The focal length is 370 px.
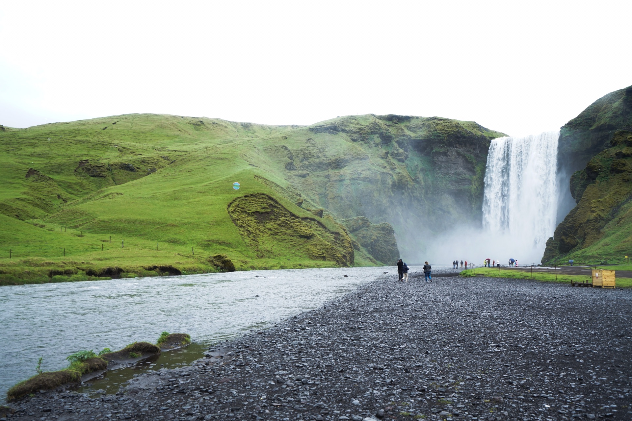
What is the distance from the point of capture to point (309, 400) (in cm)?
996

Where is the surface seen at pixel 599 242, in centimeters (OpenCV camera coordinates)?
(5223, 596, 6881)

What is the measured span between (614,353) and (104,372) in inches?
698

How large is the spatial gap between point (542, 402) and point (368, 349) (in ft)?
22.5

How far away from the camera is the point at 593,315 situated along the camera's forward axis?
20.7m

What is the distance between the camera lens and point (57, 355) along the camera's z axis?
1444 cm

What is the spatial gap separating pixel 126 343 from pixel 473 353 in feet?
47.4

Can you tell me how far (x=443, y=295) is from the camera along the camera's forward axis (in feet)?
107

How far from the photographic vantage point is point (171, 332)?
62.2 feet

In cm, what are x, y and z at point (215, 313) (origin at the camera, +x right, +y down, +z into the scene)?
(-665, 687, 2481)

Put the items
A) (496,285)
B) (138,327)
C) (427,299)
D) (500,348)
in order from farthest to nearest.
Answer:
(496,285), (427,299), (138,327), (500,348)

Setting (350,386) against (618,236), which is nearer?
(350,386)

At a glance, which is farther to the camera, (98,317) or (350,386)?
(98,317)

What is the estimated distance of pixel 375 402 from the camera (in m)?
9.70

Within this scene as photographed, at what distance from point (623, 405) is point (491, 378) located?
3.08 metres

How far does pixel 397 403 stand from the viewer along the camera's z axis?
960 centimetres

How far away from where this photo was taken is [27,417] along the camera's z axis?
912 centimetres

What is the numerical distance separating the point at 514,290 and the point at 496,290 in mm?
1565

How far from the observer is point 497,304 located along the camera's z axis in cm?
2620

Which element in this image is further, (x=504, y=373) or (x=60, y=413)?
(x=504, y=373)

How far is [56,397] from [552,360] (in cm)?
1546

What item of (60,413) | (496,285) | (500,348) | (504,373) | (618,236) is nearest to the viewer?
(60,413)

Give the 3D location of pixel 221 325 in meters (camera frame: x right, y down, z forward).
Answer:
(-5.31, 6.46, 21.08)
